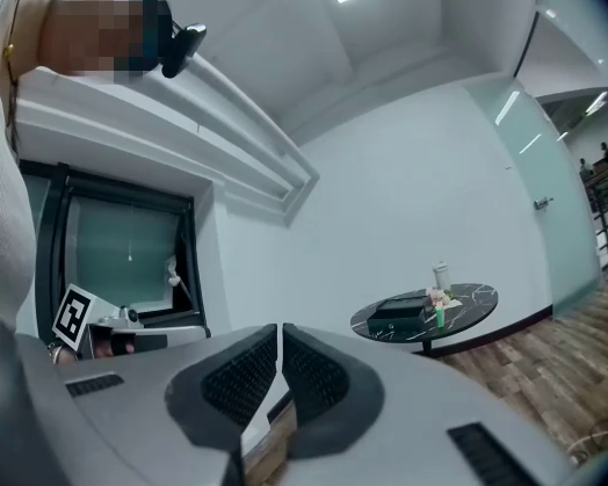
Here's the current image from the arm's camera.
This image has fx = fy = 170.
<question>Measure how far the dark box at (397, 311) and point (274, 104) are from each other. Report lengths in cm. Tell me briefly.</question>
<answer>The distance is about 270.7 centimeters.</answer>
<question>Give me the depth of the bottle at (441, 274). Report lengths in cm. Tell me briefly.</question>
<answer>Roughly 88.1 centimeters from the viewpoint.</answer>
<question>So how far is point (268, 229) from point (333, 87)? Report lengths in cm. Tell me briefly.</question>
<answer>It comes to 211.0 centimeters.</answer>
